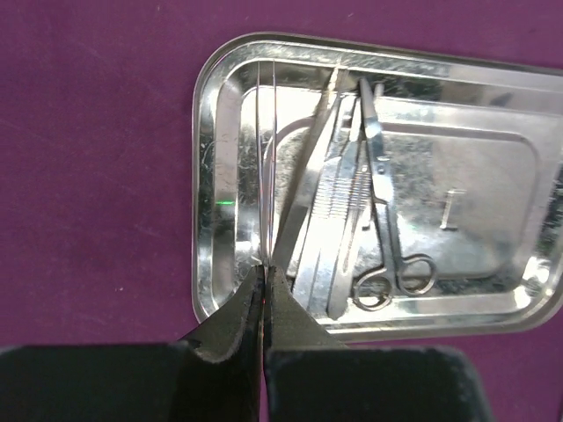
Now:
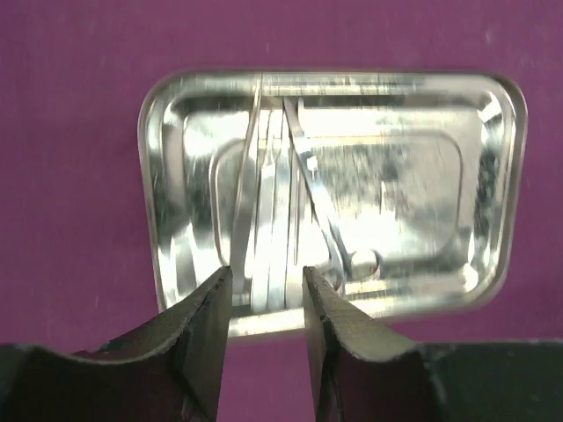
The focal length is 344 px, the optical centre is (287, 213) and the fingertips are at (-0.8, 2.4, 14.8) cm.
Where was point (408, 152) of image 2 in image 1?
[483, 155]
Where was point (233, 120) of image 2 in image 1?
[300, 99]
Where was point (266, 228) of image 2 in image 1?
[319, 224]
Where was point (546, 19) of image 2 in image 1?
out of view
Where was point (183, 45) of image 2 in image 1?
[255, 1]
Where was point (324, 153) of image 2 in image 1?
[394, 148]
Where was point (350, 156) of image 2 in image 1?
[421, 154]
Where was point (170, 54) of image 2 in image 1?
[239, 10]
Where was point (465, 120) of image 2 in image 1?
[551, 126]
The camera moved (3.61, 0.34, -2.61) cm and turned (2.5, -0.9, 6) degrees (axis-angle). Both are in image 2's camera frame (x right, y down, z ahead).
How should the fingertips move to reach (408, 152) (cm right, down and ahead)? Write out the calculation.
Same point in image 1: (483, 155)
Lens distortion: small
Without the rotation = (483, 155) rotated by (-2.5, 0.9, -6) degrees = (482, 149)
Shift in x = 482 - 408 = 74 px
Pixels from centre = 482 - 287 = 195 px
Depth = (focal length · move right - pixels from centre · move ahead) / shift = (344 · 3.61 - 195 · (-2.61)) / 74 = (1241.84 - (-508.95)) / 74 = 1750.79 / 74 = 23.7 cm
Right of the camera = (x - centre x) · depth / focal length = (408 - 287) · 23.7 / 344 = 8.3 cm
Down from the camera = (y - centre y) · depth / focal length = (152 - 213) · 23.7 / 344 = -4.2 cm
From the fingertips = (right, down, depth) - fingertips = (8.3, -4.2, 23.7) - (-0.8, 2.4, 14.8) = (9.1, -6.6, 8.9) cm
Between the fingers? no
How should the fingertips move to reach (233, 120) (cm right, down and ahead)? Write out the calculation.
Same point in image 1: (300, 99)
Lens distortion: small
Without the rotation = (300, 99) rotated by (-2.5, 0.9, -6) degrees = (294, 114)
Shift in x = 294 - 233 = 61 px
Pixels from centre = 294 - 287 = 7 px
Depth = (focal length · move right - pixels from centre · move ahead) / shift = (344 · 3.61 - 7 · (-2.61)) / 61 = (1241.84 - (-18.27)) / 61 = 1260.11 / 61 = 20.7 cm
Right of the camera = (x - centre x) · depth / focal length = (233 - 287) · 20.7 / 344 = -3.2 cm
Down from the camera = (y - centre y) · depth / focal length = (120 - 213) · 20.7 / 344 = -5.6 cm
From the fingertips = (right, down, depth) - fingertips = (-3.2, -5.6, 20.7) - (-0.8, 2.4, 14.8) = (-2.4, -8.0, 5.9) cm
Between the fingers? no
